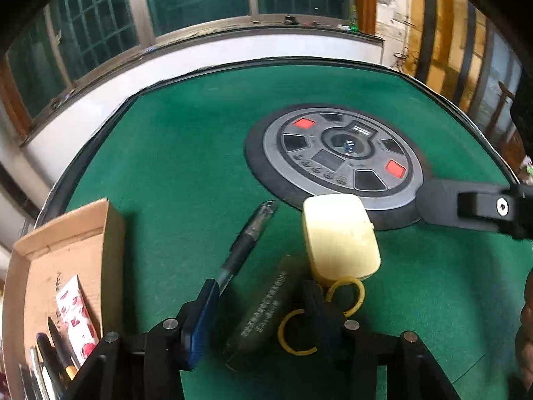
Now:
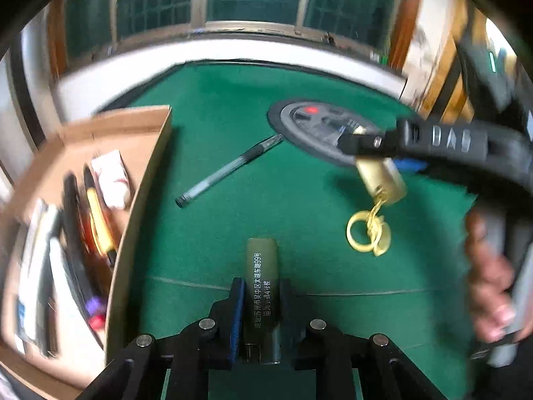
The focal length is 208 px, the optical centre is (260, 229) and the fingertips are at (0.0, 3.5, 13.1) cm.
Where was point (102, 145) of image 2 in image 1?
[61, 261]
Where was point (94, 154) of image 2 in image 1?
[55, 282]
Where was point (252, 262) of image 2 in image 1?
out of view
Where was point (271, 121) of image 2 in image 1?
[252, 166]
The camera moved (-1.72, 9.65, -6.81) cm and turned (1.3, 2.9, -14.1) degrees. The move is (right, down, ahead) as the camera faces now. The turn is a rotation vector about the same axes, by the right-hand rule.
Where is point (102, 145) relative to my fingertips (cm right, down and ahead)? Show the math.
Same point in image 1: (61, 261)
Lens distortion: too large to triangulate
Depth by eye ≈ 20.2 cm
Right of the camera ≈ -21.1 cm
Down from the camera ≈ -11.3 cm
From the fingertips = (right, down, depth) - fingertips = (-21.1, -11.3, 20.2) - (0.0, 3.5, 13.1) = (-21.1, -14.8, 7.1) cm
Would the fingertips close on that exact spot? no
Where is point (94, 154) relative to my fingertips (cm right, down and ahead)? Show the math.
Same point in image 1: (55, 282)
Lens distortion: too large to triangulate
Depth by eye ≈ 19.1 cm
Right of the camera ≈ -21.4 cm
Down from the camera ≈ -9.8 cm
From the fingertips = (right, down, depth) - fingertips = (-21.4, -9.8, 19.1) - (0.0, 3.5, 13.1) = (-21.4, -13.3, 6.0) cm
Would the fingertips close on that exact spot? no
